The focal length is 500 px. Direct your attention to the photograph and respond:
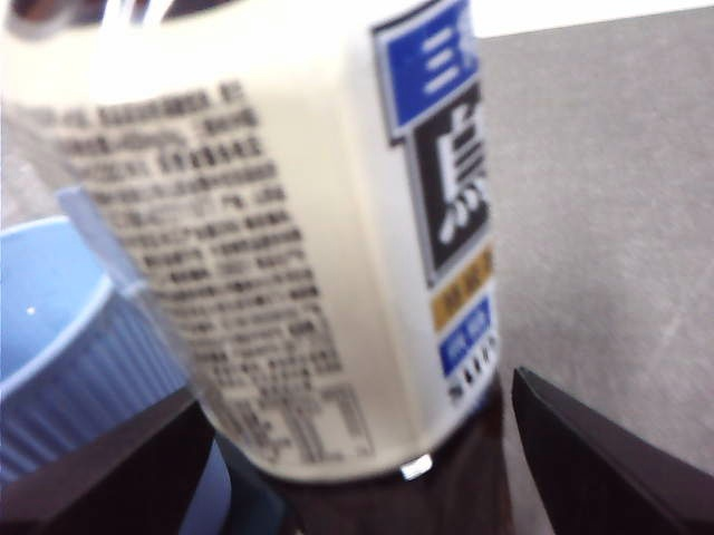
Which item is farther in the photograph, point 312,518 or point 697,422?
point 697,422

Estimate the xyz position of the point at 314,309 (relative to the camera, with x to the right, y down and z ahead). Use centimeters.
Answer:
(-0.6, 0.5, 6.2)

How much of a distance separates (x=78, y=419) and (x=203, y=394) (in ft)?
0.186

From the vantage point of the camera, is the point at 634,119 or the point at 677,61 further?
the point at 677,61

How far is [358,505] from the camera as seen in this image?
92 millimetres

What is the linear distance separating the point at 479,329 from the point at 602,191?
248mm

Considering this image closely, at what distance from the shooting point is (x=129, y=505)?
8.5 cm

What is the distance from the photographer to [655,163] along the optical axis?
11.97 inches

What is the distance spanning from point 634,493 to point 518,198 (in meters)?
0.248

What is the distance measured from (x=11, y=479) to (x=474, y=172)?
115 mm

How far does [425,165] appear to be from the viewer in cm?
6.0

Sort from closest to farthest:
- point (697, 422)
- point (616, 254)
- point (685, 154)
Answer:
1. point (697, 422)
2. point (616, 254)
3. point (685, 154)

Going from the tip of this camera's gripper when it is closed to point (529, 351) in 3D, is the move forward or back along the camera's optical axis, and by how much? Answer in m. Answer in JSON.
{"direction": "forward", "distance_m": 0.095}

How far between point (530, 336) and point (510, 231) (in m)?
0.079

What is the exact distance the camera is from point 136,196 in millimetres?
53

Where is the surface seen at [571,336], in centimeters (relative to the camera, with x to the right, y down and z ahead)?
(8.9, 3.1, 22.0)

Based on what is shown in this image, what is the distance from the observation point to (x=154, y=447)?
91mm

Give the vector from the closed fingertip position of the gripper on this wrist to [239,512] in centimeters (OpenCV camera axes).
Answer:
(-4.7, 6.0, 6.1)

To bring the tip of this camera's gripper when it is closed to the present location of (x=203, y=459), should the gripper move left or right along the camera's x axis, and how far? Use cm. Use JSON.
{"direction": "left", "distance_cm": 3.7}

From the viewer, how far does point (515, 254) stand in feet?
0.877

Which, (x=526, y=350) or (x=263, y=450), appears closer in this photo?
(x=263, y=450)

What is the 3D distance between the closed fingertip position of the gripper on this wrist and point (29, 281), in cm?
11.6

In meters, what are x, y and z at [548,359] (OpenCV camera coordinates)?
(0.077, 0.040, 0.213)

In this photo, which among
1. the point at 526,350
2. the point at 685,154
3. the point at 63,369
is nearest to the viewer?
the point at 63,369

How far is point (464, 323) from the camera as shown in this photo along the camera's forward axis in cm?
7.9

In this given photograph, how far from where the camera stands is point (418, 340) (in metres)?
0.072
